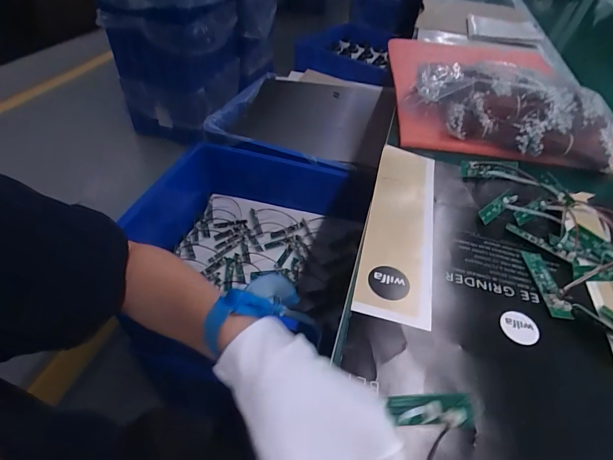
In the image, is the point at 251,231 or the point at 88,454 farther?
the point at 251,231

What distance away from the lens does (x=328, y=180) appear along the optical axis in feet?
2.714

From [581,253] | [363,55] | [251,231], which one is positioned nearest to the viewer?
[581,253]

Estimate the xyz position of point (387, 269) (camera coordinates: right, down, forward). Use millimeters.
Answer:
(85, 42, 372)

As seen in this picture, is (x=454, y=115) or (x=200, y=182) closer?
(x=454, y=115)

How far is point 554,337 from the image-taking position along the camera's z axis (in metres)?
0.332

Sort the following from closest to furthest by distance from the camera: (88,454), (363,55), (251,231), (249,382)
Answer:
(249,382) < (88,454) < (251,231) < (363,55)

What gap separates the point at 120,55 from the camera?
176.4cm

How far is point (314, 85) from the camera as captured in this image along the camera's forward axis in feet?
3.803

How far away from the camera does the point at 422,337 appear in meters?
0.318

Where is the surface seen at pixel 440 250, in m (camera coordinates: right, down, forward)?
(0.152, 0.023, 0.402)

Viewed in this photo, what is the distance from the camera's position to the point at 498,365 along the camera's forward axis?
0.310 m

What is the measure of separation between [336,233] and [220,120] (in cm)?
45.5

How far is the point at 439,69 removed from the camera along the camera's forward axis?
583 mm

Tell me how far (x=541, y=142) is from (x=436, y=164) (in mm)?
163

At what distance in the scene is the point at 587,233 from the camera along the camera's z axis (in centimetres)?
41.6

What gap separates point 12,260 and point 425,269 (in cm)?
36.2

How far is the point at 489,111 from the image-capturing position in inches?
21.53

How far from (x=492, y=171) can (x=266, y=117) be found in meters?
0.703

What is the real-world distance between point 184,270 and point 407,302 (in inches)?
8.21

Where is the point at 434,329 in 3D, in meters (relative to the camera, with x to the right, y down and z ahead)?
(0.118, 0.091, 0.325)

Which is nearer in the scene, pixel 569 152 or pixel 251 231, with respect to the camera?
pixel 569 152

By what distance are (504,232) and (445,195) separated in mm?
90
